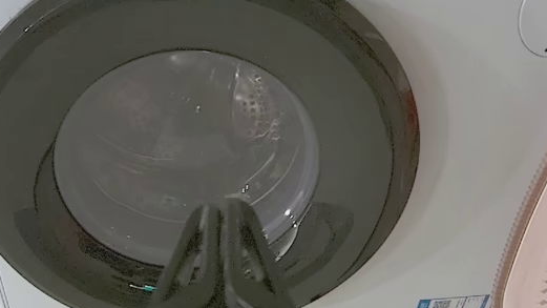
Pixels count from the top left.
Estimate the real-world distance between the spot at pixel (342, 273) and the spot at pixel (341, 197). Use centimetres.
About 11.5 centimetres
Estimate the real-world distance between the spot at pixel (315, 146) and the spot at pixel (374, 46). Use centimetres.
About 14.7 centimetres
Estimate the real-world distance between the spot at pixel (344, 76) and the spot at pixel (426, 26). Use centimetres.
About 10.7 centimetres
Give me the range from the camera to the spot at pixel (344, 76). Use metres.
About 0.500 metres
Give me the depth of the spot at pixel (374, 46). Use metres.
About 0.481 metres
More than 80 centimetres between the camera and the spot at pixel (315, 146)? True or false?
False
